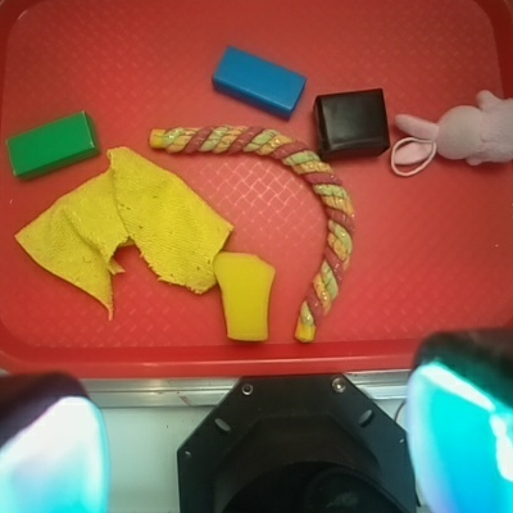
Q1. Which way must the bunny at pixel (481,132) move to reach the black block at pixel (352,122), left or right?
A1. Left

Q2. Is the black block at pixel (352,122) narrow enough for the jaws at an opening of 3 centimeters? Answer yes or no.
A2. No

